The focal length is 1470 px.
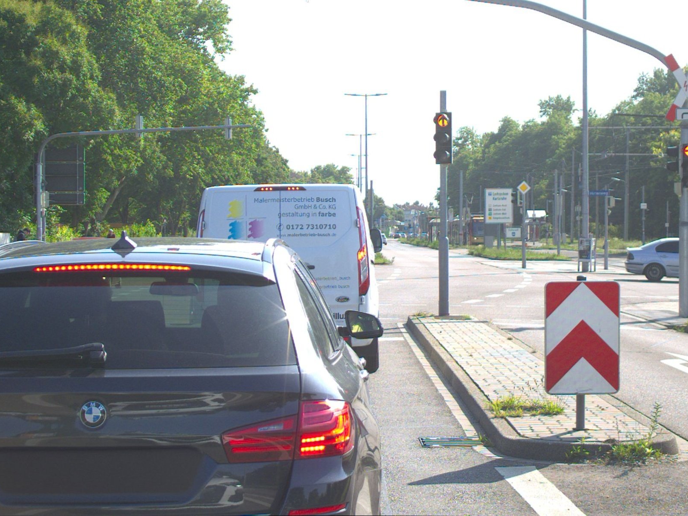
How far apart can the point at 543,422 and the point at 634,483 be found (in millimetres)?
1546

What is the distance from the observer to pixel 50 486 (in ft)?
14.8

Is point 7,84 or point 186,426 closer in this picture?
point 186,426

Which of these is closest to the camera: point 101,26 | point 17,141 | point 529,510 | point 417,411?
point 529,510

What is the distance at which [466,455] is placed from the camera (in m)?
9.97

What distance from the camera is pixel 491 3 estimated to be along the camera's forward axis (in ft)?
87.1

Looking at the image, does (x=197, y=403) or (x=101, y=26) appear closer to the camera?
(x=197, y=403)

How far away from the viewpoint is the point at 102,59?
60.4 m

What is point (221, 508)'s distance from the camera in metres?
4.55

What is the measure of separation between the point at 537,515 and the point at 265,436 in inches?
141

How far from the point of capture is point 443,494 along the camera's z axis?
8.50 m

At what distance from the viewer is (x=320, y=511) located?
15.0 ft

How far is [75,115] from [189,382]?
5810cm

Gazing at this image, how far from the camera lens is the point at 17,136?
5496cm

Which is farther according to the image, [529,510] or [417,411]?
[417,411]

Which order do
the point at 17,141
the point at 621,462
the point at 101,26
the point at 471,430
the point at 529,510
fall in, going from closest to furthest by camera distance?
the point at 529,510 < the point at 621,462 < the point at 471,430 < the point at 17,141 < the point at 101,26

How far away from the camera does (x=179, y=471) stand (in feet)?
15.2

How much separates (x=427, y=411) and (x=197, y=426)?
7.83 m

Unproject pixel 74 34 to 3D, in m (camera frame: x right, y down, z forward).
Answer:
(-10.94, -8.99, 59.62)

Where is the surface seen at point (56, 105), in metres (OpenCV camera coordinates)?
(-11.81, -6.21, 60.36)

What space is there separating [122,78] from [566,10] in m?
41.4

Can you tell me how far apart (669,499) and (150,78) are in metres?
59.2

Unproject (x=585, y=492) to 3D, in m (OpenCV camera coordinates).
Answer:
(1.41, 1.36, 8.62)
